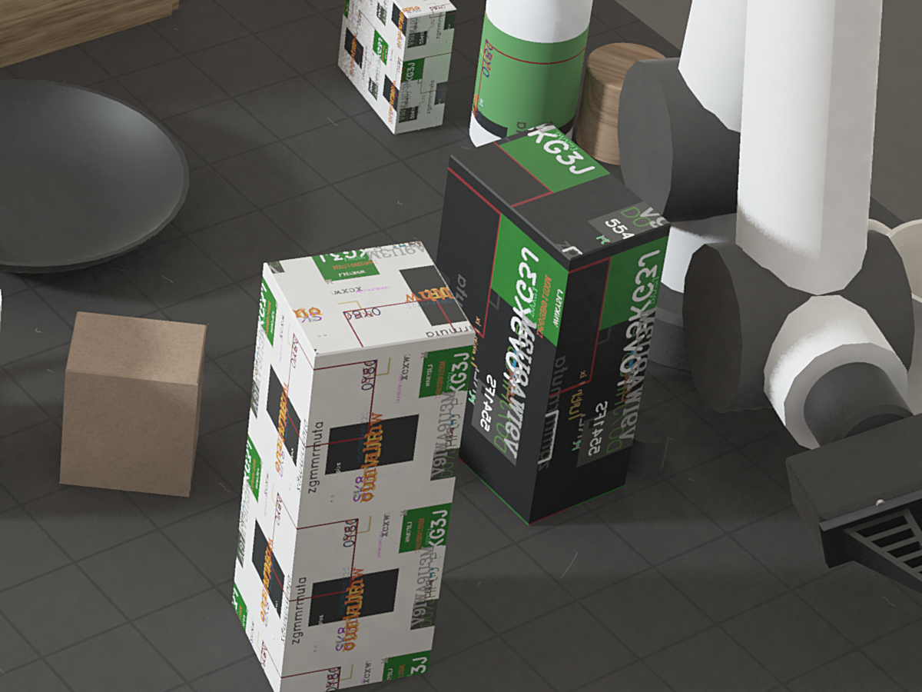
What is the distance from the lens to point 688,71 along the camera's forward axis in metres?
1.79

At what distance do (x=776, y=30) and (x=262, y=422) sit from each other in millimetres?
314

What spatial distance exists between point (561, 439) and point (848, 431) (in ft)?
0.47

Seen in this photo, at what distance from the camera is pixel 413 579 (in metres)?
1.62

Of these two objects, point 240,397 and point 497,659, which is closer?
point 497,659

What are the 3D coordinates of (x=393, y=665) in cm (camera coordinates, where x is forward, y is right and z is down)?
(165.1, -3.1, 14.7)

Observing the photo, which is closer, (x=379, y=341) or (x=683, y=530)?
(x=379, y=341)

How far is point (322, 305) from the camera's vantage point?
5.063ft

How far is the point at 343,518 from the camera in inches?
62.25

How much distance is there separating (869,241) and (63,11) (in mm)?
518

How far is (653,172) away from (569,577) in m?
0.22

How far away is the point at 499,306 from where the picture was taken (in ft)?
5.63

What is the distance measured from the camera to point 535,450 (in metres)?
1.73

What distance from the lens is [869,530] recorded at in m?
1.63

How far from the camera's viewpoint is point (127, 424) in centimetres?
171.7

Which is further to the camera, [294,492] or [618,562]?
[618,562]

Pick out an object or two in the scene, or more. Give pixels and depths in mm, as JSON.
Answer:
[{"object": "box", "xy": [132, 404], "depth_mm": 1709}]

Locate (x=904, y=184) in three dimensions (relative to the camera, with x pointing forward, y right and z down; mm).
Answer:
(3578, 443, -161)
